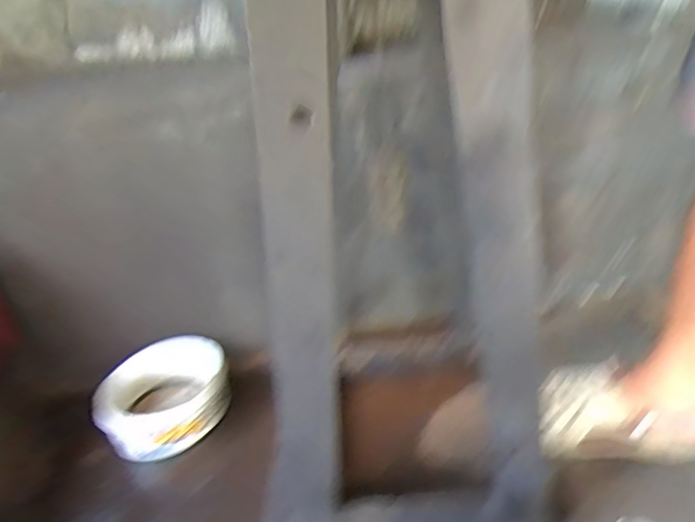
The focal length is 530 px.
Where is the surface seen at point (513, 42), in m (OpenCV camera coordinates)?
(0.135, -0.178, 0.430)

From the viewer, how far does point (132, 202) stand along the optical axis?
42.93 inches

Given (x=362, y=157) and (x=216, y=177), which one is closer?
(x=362, y=157)

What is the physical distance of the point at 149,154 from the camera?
940 mm

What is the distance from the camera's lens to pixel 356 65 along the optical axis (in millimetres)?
934

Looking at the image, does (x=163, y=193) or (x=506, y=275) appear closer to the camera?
(x=506, y=275)

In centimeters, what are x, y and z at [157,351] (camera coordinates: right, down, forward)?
(-36.1, 17.1, 100.5)

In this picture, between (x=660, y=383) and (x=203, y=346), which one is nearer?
(x=660, y=383)

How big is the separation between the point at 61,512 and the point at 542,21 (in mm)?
1143

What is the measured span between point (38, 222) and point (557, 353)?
3.602 feet

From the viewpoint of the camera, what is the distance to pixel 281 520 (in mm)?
734

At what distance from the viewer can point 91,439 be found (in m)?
0.906

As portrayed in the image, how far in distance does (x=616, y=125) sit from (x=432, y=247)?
0.379 metres

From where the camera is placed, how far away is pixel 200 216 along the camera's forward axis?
1.157 meters

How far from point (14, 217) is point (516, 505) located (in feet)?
3.345

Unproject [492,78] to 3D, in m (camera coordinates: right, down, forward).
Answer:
(0.121, -0.153, 0.442)

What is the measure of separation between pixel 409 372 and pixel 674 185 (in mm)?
615

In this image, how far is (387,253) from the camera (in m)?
0.991

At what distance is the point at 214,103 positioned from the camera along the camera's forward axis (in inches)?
32.31

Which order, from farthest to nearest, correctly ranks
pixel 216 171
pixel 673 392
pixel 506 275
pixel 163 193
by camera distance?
1. pixel 163 193
2. pixel 216 171
3. pixel 673 392
4. pixel 506 275

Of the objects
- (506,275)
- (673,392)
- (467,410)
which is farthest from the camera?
(467,410)

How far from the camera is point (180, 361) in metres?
1.008

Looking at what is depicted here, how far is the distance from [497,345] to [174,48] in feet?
2.550
